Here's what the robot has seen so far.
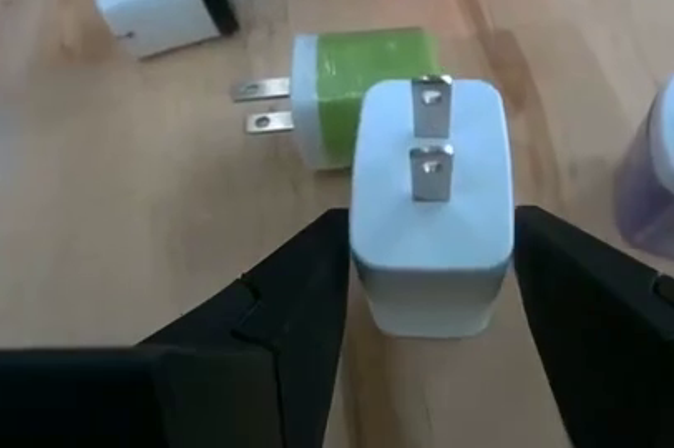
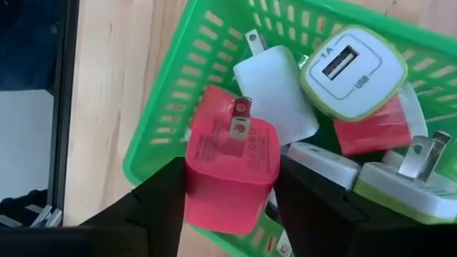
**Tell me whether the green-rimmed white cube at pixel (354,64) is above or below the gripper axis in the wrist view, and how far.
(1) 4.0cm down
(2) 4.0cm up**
(2)

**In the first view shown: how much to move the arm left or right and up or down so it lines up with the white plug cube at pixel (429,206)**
0.5cm left; 1.3cm up.

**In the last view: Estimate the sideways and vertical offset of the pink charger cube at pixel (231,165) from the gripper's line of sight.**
0.3cm left; 0.9cm up.

